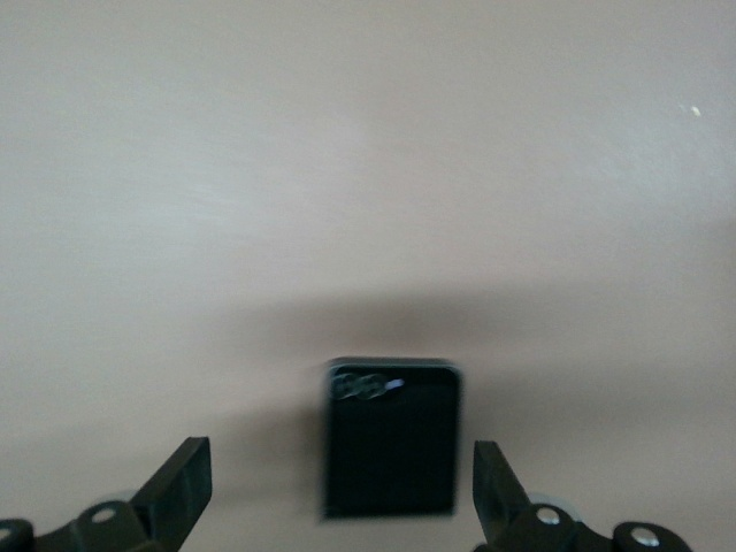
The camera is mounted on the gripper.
the black flip phone measured width (centimeters)	6.8
